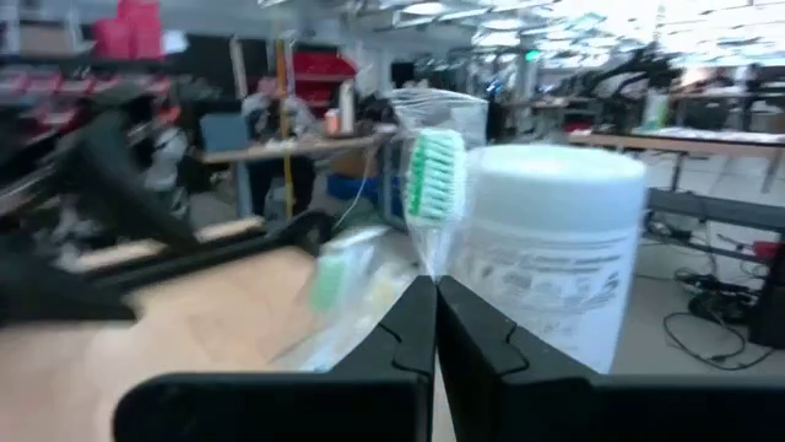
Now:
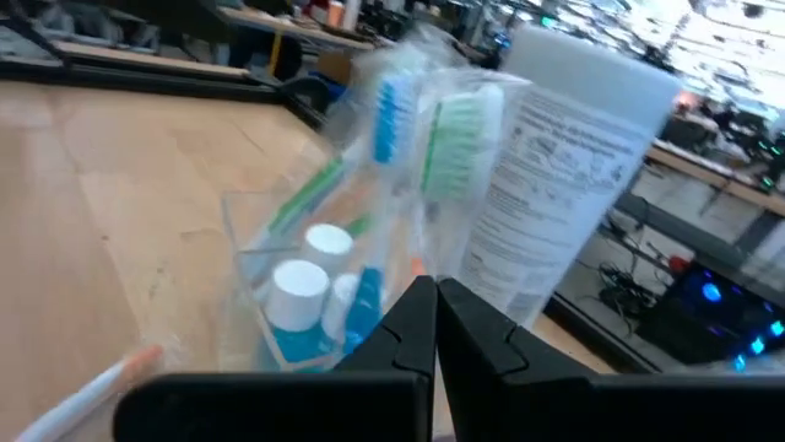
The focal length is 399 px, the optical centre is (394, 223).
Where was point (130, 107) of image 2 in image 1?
[148, 303]
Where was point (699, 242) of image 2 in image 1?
[778, 220]
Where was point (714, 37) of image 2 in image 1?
[701, 13]
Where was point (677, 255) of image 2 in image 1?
[760, 240]
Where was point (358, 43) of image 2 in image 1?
[359, 140]
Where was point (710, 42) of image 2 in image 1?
[699, 18]
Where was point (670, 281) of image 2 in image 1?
[763, 271]
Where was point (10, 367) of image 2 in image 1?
out of view
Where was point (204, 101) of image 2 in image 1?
[216, 269]
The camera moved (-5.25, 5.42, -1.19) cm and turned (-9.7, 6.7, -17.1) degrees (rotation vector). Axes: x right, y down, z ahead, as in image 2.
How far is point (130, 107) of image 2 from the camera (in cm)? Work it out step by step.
In image 1: (148, 303)
Lens distortion: small
Corrected for the turn = (148, 303) rotated by (9.7, -6.7, 17.1) degrees = (76, 150)
Disparity in x = 76 - 130 = -54 px
Pixels from centre = 76 - 394 = -318 px
Depth = (focal length * move right - pixels from centre * move ahead) / disparity = (399 * (-5.25) - (-318) * (-1.19)) / (-54) = (-2094.75 - 378.42) / (-54) = -2473.17 / (-54) = 45.8 cm
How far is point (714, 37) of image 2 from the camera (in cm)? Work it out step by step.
In image 1: (701, 13)
Lens distortion: small
Corrected for the turn = (701, 13) rotated by (9.7, -6.7, 17.1) degrees = (710, 40)
Disparity in x = 710 - 714 = -4 px, too small to triangulate
Depth ≈ 338.4 cm
